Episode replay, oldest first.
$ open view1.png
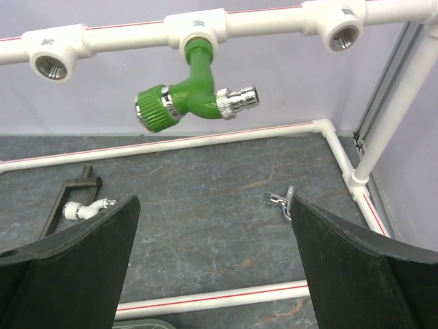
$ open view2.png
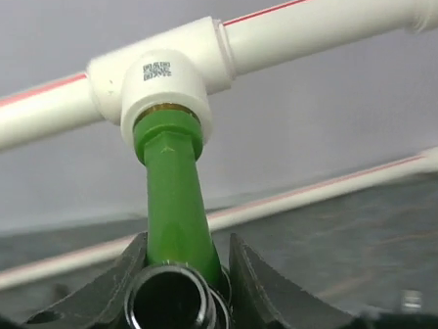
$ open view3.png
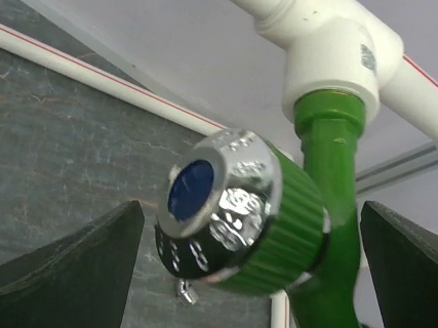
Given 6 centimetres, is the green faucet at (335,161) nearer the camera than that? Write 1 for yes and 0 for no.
0
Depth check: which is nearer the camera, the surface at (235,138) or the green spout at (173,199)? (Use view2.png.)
green spout at (173,199)
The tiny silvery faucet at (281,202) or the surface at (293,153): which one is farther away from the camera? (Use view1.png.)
surface at (293,153)
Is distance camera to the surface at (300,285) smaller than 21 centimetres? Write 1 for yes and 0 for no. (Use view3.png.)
1
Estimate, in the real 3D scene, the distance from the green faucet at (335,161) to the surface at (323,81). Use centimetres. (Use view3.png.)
3.0
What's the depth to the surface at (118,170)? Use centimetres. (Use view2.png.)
60.5
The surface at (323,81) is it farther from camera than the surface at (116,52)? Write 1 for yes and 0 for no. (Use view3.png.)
0
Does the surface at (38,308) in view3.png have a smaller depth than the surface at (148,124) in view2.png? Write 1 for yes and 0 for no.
1
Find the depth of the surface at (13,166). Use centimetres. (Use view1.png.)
68.5
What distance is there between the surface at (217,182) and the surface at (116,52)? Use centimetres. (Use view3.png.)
54.8
